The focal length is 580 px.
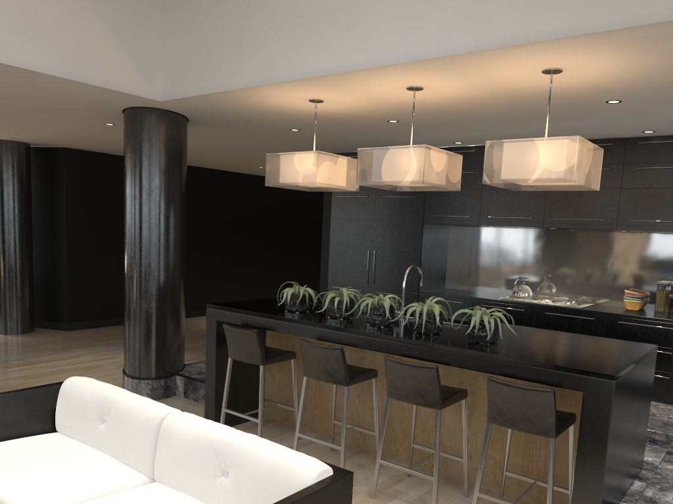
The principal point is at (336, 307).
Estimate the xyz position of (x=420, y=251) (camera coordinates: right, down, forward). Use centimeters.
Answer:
(101, -68, 702)

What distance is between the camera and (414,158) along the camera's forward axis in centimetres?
382

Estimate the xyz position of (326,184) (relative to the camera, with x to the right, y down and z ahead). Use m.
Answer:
(-0.08, -0.94, 4.42)

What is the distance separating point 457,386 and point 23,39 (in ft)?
12.7

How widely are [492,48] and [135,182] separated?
137 inches

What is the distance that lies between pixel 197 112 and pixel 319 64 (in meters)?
1.90

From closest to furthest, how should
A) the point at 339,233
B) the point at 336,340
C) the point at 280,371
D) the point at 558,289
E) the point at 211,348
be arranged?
the point at 336,340, the point at 211,348, the point at 280,371, the point at 558,289, the point at 339,233

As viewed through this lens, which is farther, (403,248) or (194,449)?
(403,248)

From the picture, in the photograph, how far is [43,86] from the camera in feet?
15.1

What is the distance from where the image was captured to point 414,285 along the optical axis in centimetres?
711

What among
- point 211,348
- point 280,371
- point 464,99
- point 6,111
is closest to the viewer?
point 464,99

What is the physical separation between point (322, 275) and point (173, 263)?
2.77 metres

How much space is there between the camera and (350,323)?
13.4ft

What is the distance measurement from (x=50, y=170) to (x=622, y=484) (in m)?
8.46

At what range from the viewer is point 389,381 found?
3.64m

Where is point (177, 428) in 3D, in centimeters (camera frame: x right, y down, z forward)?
(-75, 57, 273)

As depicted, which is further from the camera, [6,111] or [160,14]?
[6,111]

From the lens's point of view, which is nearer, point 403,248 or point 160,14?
point 160,14

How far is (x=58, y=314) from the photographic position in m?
8.86

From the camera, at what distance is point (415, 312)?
12.6 ft

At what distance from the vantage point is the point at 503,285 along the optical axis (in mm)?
7131

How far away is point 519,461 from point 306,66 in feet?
9.88

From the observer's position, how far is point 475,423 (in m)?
4.00
